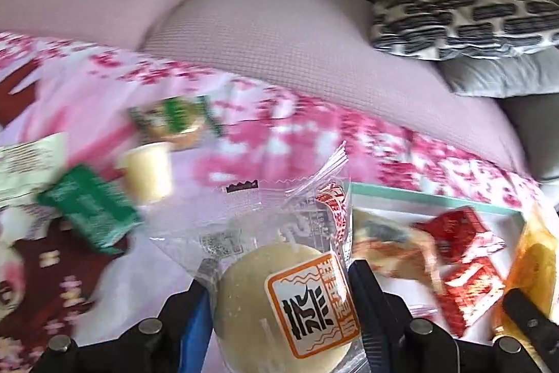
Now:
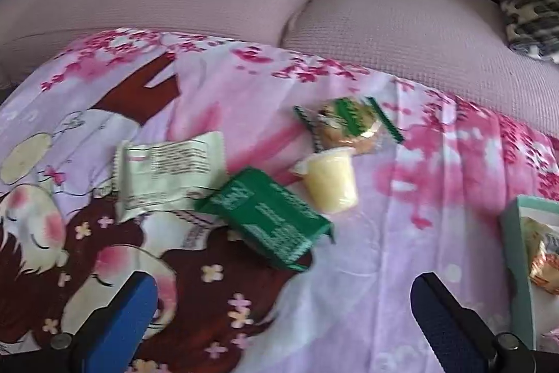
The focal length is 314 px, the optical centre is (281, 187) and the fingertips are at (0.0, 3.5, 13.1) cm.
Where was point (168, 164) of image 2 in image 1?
[17, 164]
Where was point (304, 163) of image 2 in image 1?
[121, 157]
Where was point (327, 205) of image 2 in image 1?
[144, 195]
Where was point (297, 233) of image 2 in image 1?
[110, 220]
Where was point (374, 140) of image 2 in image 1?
[196, 135]
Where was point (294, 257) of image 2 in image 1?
[108, 241]
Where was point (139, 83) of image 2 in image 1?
[6, 89]
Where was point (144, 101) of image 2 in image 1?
[8, 106]
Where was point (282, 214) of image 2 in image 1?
[101, 204]
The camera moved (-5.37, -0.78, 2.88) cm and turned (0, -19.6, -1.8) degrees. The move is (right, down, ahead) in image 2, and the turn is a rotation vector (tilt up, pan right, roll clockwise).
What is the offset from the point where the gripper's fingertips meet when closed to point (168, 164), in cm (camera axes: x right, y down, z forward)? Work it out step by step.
Same point in image 1: (17, 164)
Lens distortion: too large to triangulate
Depth by eye ≈ 21.2 cm
Right of the camera ≈ -8.0 cm
Down from the camera ≈ -1.6 cm
From the fingertips = (right, down, depth) - fingertips = (-8.0, -1.6, 21.2) - (0.0, 3.5, 13.1) = (-8.0, -5.1, 8.1) cm
Would closing now pinch that exact spot? no
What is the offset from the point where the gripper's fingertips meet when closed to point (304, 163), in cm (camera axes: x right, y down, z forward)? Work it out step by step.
Same point in image 1: (121, 157)
Lens distortion: too large to triangulate
Depth by eye ≈ 20.2 cm
Right of the camera = (x - centre x) * depth / focal length = (304 - 281) * 20.2 / 314 = 1.5 cm
Down from the camera = (y - centre y) * depth / focal length = (163 - 187) * 20.2 / 314 = -1.5 cm
From the fingertips = (right, down, depth) - fingertips = (1.5, -1.5, 20.2) - (0.0, 3.5, 13.1) = (1.5, -5.0, 7.1) cm
Would closing now pinch that exact spot? no
